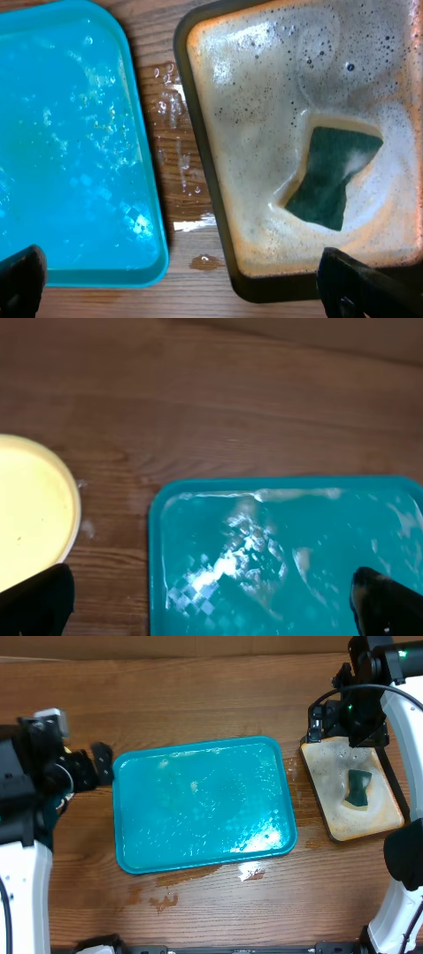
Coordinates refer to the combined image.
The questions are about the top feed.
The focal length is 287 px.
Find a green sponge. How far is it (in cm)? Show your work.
Pixel: (332, 177)
Edge pixels: (315, 223), (350, 131)
Apparent span = √((350 − 315)² + (223 − 131)²) = 98 px
True span ≈ 8.3 cm
Depth = focal length × true span ÷ apparent span = 287 × 8.3 ÷ 98 = 24.3 cm
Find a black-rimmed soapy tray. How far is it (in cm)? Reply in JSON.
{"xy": [204, 150], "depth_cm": 26.5}
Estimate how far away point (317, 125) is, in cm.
24.2
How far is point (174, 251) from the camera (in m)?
0.327
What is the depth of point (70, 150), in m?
0.302
